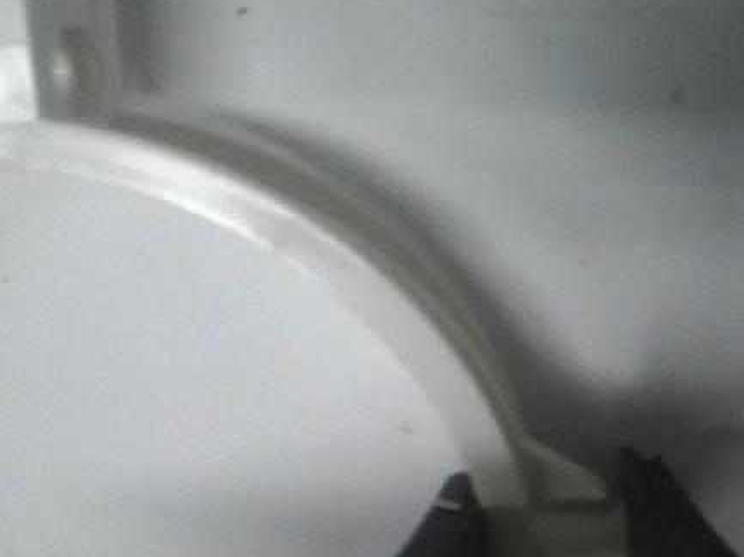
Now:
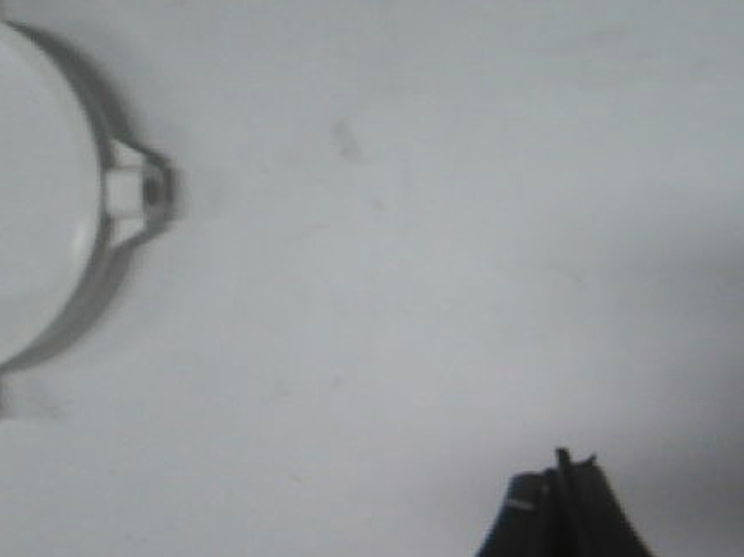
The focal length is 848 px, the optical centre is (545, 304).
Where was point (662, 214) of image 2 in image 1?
out of view
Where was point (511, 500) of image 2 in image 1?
on the gripper
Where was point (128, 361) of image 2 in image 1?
out of view
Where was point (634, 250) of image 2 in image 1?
out of view
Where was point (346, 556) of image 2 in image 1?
out of view
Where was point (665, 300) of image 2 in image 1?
out of view
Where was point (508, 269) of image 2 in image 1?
out of view
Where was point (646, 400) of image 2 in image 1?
out of view
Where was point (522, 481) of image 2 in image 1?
on the gripper
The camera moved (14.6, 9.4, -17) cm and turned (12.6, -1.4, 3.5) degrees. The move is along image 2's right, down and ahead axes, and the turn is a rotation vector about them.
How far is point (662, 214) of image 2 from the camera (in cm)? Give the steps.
Match in image 1: out of view, so can't triangulate
Estimated depth ≈ 26.9 cm
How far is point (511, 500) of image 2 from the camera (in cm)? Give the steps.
Match in image 1: it moves with the camera, so can't triangulate
Estimated depth ≈ 10.3 cm
